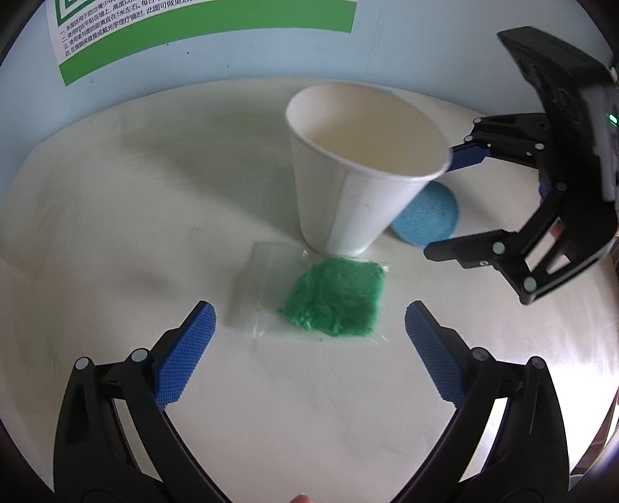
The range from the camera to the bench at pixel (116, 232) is 13 centimetres.
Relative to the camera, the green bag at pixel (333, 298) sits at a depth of 12 centimetres.
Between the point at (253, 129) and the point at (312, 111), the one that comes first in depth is the point at (312, 111).
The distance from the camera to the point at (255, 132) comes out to 19 centimetres.
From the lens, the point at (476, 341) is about 12 centimetres away.
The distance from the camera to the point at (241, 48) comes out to 22 centimetres.
